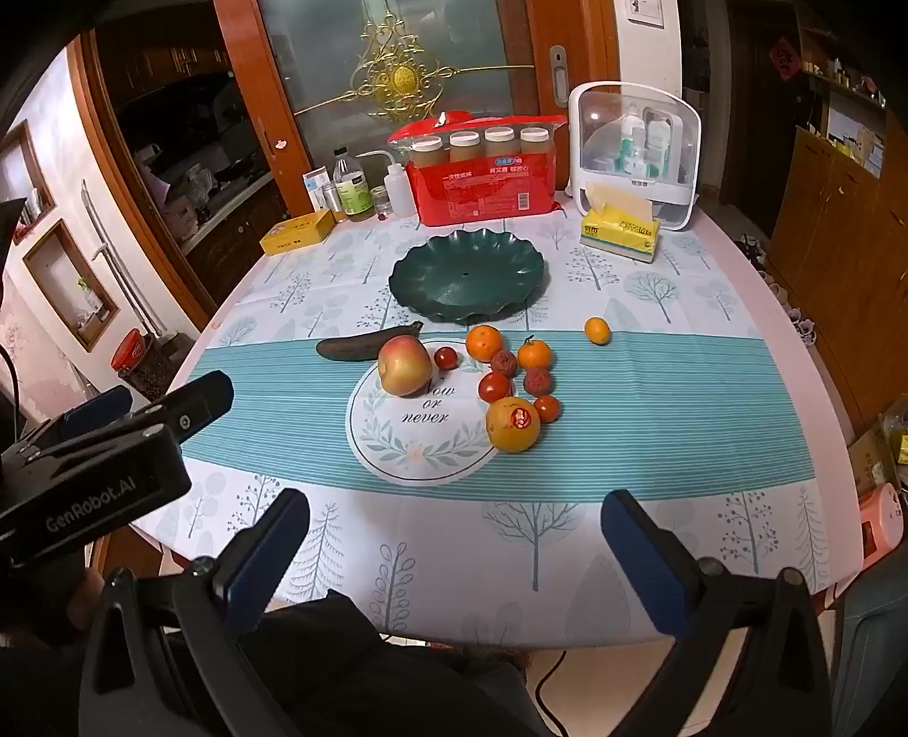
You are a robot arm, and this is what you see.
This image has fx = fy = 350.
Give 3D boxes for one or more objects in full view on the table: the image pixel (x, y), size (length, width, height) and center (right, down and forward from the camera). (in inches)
red apple: [404, 365], [2.2, 2.0, 2.3], [-2.0, 0.2, 15.4] in

